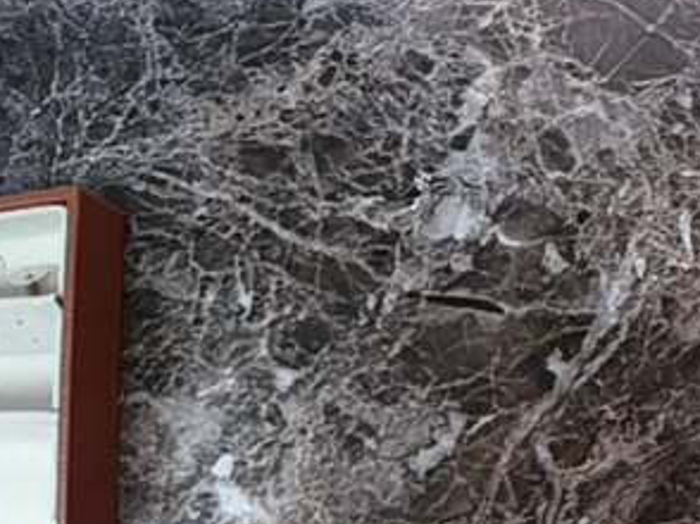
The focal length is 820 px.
Input: How far from the camera would you say the spot at pixel [275, 410] is (centimetres)? Tell me briefly.
Output: That's 18.2 cm.
Input: Please compare the spot at pixel [244, 101] and the spot at pixel [436, 448] and say which is nearer to the camera. Tell me briefly.
Output: The nearer one is the spot at pixel [436, 448].
Input: camera to the spot at pixel [682, 294] distance pls
Use centimetres. Tell me briefly.
Output: 16.9 cm, roughly.
Input: Find the real distance, not the image one, between the spot at pixel [244, 101] and the spot at pixel [275, 410]. Use centimetres. Tell me briefly.
Output: They're about 7.6 cm apart.
Input: Given 10 cm, is the spot at pixel [548, 108] nearer the camera than that?
Output: no
